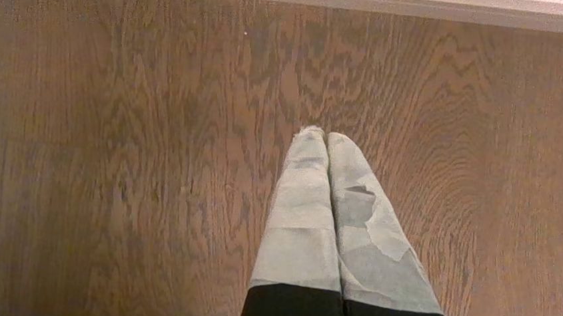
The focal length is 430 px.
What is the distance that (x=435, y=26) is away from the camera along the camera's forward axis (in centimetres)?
57.3

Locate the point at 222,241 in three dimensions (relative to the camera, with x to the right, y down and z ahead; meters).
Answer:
(-0.078, 0.110, 0.568)

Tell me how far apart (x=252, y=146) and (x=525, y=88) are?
1.233ft

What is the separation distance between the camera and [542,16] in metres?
0.537

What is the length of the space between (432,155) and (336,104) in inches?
5.73

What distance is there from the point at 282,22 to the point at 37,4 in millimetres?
324

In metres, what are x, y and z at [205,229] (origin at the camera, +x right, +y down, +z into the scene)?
(-0.101, 0.095, 0.568)

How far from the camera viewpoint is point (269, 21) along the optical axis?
571mm

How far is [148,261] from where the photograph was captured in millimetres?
567

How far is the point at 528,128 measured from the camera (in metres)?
0.578

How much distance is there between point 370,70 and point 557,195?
0.310m

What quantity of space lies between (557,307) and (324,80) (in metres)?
0.450

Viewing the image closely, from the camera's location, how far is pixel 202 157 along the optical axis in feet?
1.864

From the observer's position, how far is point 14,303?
56.4cm

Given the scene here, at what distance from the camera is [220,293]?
0.568 m

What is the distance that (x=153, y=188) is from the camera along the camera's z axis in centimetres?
56.7

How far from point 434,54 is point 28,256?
60.2cm

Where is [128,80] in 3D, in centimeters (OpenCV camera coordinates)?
(-20.2, -10.3, 56.8)
